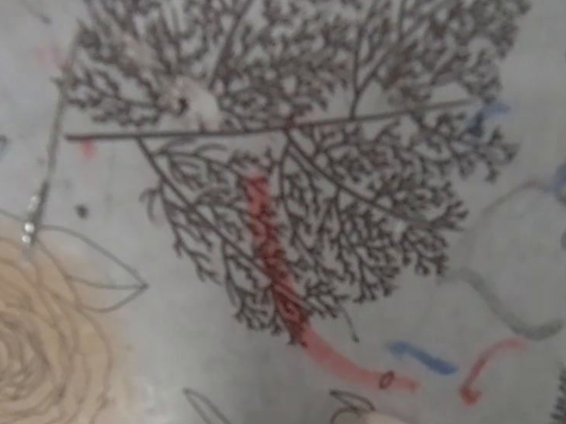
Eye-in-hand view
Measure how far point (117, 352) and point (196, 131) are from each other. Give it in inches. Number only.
1.3

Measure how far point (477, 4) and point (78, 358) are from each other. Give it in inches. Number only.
2.9

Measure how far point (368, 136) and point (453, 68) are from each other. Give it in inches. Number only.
0.5

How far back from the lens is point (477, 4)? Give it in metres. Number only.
0.067

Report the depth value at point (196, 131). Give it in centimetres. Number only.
7.4

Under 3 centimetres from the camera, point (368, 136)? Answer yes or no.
no

